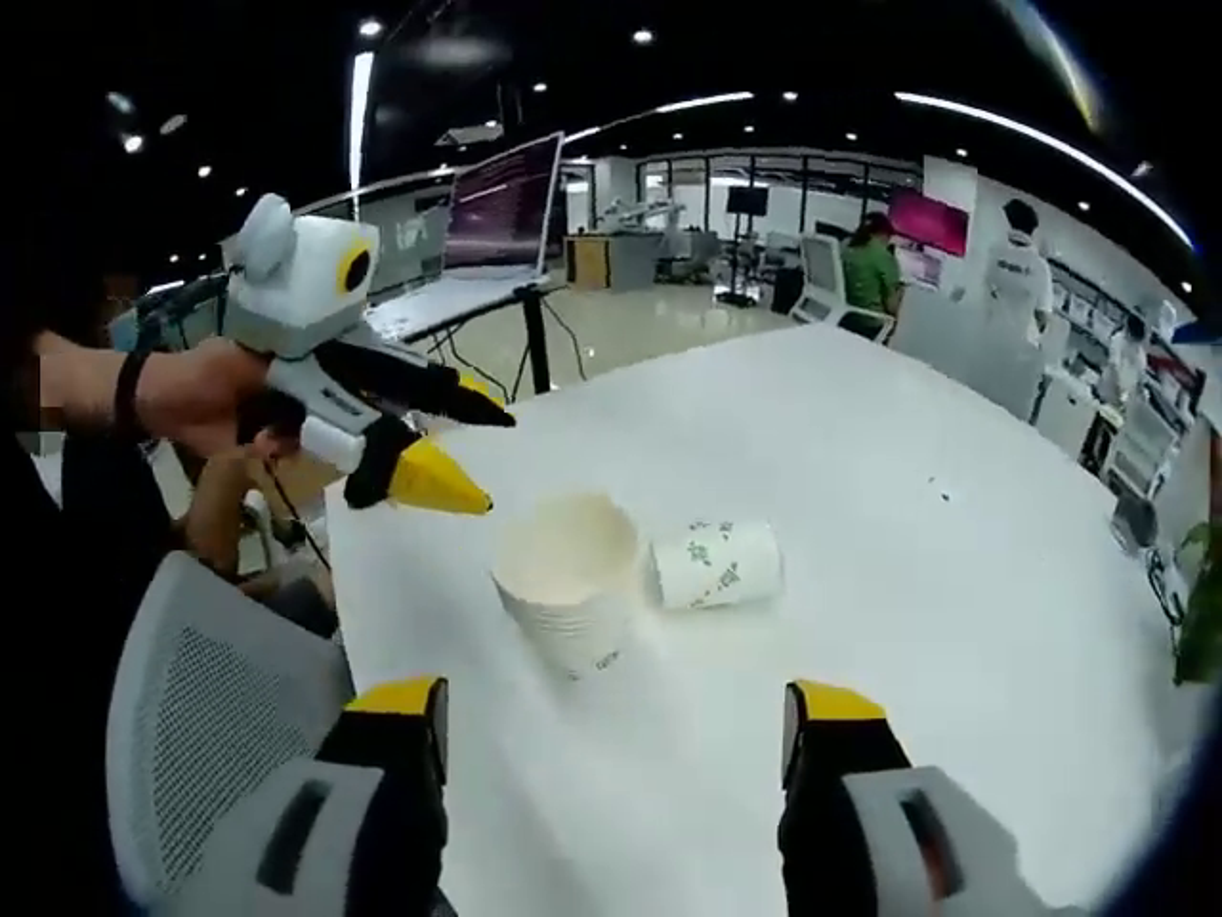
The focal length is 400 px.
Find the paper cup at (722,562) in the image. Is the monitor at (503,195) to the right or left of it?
left
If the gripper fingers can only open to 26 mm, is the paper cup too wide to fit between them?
yes
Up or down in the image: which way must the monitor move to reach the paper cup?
down
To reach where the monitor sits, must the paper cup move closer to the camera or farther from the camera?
farther
